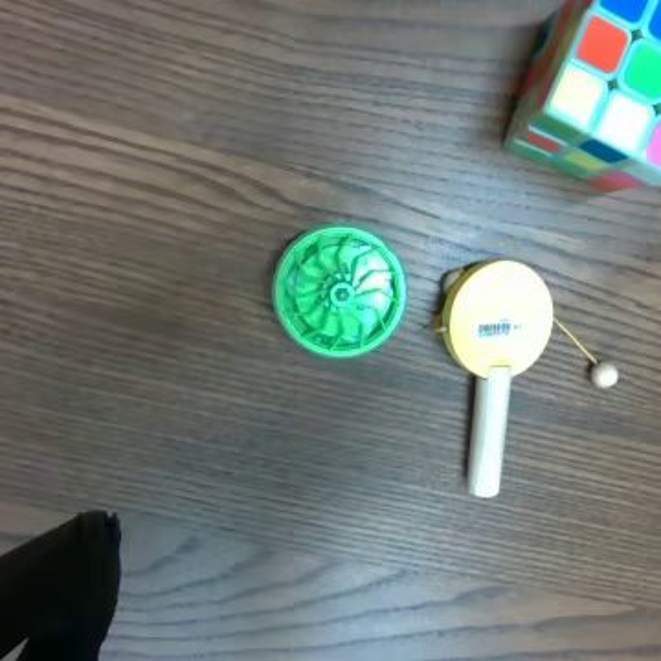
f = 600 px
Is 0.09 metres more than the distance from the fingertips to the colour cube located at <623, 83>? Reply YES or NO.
NO
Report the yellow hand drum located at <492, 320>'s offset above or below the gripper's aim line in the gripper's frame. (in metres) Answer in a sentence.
Go 0.032 metres down.
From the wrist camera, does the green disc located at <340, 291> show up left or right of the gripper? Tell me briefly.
Left, that's it.
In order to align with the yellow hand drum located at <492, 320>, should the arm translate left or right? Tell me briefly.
Right, I think.
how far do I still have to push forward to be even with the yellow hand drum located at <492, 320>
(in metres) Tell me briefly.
About 0.155 metres along the axis.
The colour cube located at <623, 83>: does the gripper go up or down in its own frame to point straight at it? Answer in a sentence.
The gripper should go up.
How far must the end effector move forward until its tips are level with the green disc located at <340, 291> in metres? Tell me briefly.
Approx. 0.143 metres.
